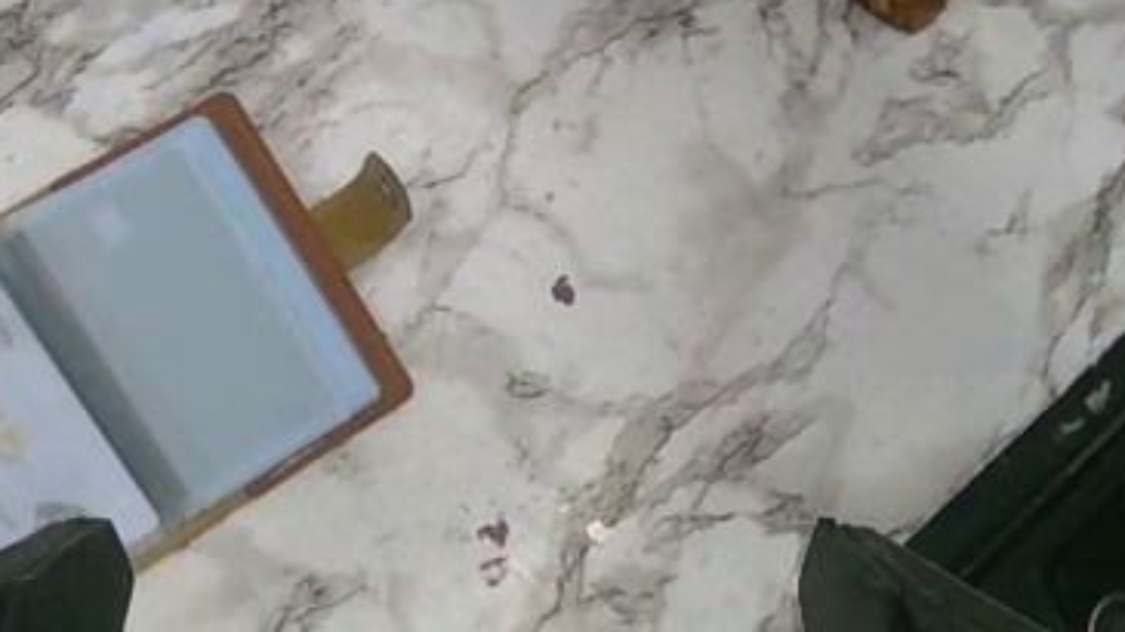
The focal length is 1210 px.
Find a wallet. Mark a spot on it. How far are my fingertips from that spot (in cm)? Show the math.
Where the fingertips would meet: at (460, 554), depth ≈ 14.9 cm
Wallet: at (130, 352), depth ≈ 32.9 cm
Forward = object depth − fingertip depth = 32.9 − 14.9 = 18.0 cm
Right of the fingertips ≈ -9.8 cm
Down from the fingertips ≈ -3.2 cm
Total distance = √(forward² + right² + down²) = √(18.0² + (-9.8)² + (-3.2)²) = 20.7 cm
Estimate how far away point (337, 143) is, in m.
0.37
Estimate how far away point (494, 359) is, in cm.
37.6
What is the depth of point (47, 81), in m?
0.34
